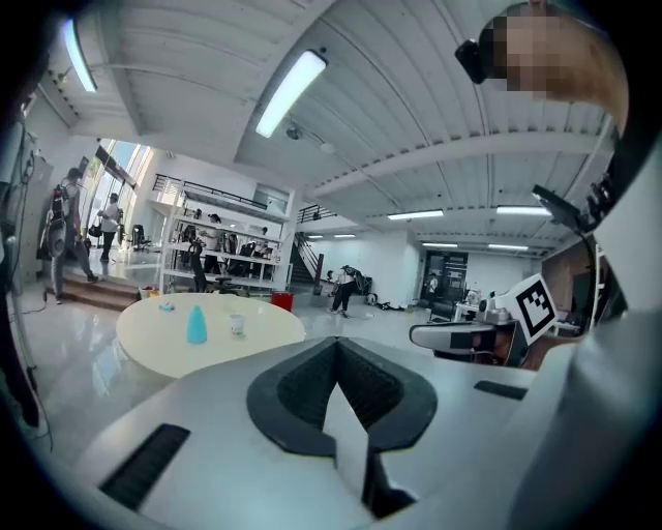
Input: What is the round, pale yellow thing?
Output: A table top
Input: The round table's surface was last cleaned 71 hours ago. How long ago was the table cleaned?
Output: 71 hours ago
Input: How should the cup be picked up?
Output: Gently by its sides, keeping it upright
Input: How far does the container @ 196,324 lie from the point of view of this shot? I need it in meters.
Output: 0.45 metres
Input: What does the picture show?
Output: A wide fisheye view from a gripper shows a large white room with a round table, shelves, long ceiling lights and several people standing around.
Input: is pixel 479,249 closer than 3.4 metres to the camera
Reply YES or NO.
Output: NO
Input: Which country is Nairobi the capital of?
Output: Kenya
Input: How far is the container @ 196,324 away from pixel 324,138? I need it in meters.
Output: 2.49 metres
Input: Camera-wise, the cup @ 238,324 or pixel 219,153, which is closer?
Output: the cup @ 238,324
